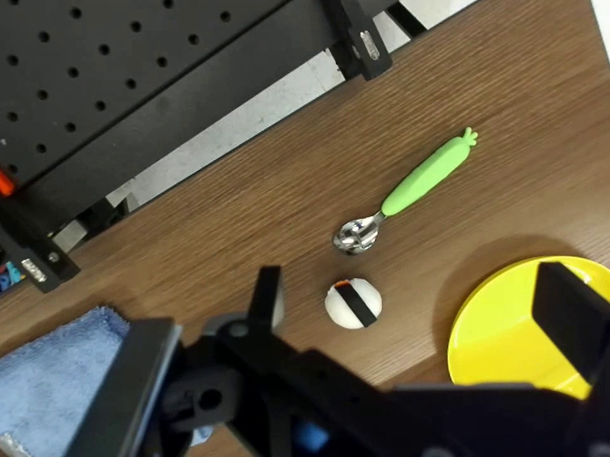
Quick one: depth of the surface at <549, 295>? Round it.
15 cm
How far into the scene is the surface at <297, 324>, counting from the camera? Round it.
44 cm
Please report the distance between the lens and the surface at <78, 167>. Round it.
36 cm
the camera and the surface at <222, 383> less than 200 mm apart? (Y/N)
Y
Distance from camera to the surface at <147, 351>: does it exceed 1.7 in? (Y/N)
Y
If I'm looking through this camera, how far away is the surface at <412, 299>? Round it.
44 cm
